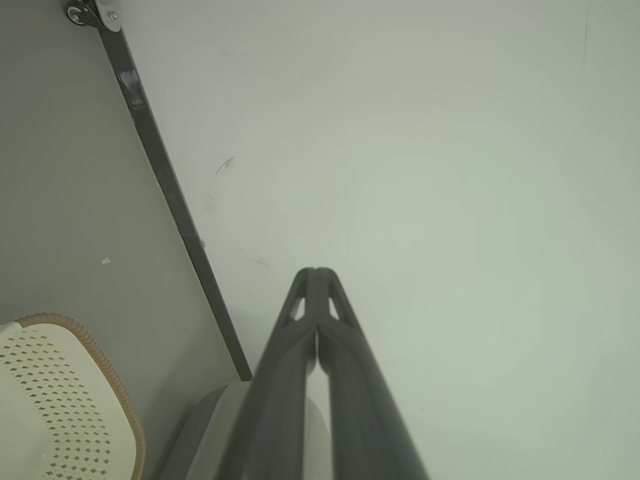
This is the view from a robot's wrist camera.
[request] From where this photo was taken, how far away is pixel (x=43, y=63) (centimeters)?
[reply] 51.4 centimeters
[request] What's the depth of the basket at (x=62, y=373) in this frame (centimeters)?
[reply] 41.2 centimeters
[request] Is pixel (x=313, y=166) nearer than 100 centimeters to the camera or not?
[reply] Yes
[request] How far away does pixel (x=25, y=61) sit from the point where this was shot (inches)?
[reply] 19.0 inches
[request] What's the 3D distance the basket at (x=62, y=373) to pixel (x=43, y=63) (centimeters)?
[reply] 48.8 centimeters
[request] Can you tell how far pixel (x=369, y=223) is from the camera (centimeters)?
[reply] 76.4 centimeters
